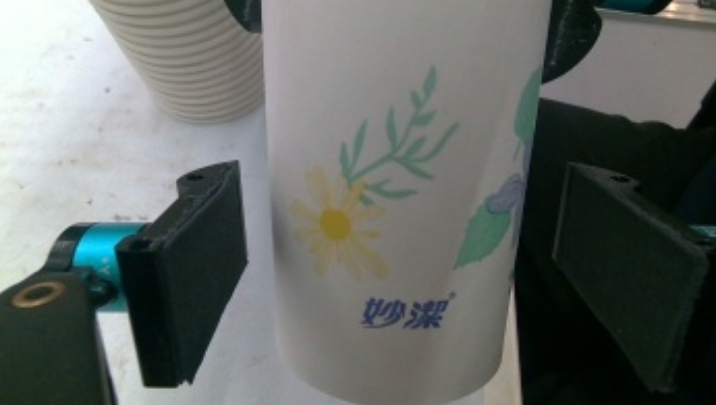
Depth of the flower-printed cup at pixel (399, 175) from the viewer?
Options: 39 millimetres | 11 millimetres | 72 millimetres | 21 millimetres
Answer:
72 millimetres
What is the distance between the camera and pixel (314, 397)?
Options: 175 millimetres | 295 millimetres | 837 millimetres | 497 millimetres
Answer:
175 millimetres
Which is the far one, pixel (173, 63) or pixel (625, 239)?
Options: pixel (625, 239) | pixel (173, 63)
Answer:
pixel (173, 63)
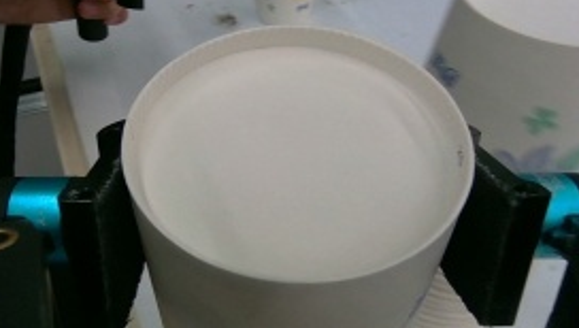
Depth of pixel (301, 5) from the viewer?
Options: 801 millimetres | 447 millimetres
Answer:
447 millimetres
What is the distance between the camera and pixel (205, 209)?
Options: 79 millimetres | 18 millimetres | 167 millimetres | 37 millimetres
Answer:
79 millimetres
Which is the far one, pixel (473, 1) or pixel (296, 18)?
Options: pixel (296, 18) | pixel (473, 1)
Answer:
pixel (296, 18)
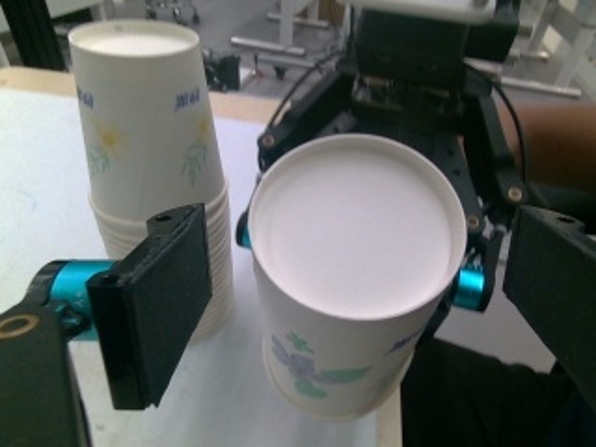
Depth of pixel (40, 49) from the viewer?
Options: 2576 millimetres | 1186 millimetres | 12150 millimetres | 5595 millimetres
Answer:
1186 millimetres
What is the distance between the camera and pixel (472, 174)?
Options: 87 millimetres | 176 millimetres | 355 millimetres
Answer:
176 millimetres
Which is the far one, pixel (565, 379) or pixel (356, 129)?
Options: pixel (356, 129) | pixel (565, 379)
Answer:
pixel (565, 379)
